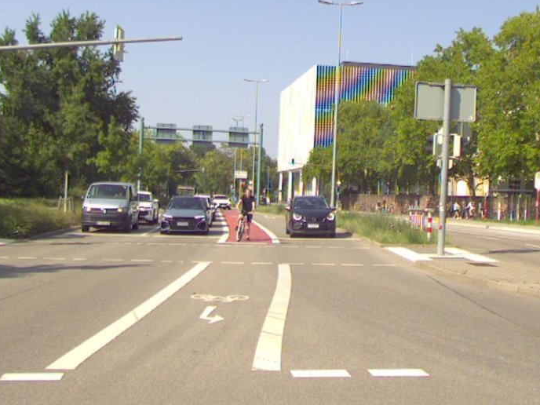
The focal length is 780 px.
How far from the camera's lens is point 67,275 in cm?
1410

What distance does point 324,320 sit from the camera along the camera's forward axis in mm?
9475

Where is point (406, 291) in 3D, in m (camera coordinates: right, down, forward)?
(2.17, 1.37, 12.55)

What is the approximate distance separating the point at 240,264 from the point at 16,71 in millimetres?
61400

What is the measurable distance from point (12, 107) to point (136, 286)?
2310 inches

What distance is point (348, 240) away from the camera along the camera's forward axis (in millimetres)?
26143

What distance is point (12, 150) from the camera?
65986 mm

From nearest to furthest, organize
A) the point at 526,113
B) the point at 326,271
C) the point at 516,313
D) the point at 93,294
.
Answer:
the point at 516,313 < the point at 93,294 < the point at 326,271 < the point at 526,113

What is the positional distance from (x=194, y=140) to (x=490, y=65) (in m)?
26.2

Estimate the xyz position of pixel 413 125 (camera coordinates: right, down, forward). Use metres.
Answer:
(13.43, -6.98, 73.69)

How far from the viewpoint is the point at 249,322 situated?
921 cm

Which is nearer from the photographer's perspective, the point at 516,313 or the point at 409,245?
the point at 516,313

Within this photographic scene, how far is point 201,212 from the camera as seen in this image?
29.6 meters

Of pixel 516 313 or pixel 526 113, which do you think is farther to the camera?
pixel 526 113

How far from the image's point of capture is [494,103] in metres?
65.9

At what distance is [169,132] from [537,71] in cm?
3207

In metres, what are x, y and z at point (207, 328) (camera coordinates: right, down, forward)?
(-0.71, 1.37, 8.76)

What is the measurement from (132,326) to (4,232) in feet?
55.7

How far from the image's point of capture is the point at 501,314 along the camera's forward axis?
10.2m

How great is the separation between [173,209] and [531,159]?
42.8 m

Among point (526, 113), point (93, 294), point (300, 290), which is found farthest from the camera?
point (526, 113)

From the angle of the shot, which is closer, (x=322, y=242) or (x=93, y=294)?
(x=93, y=294)

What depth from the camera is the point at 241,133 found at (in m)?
70.1
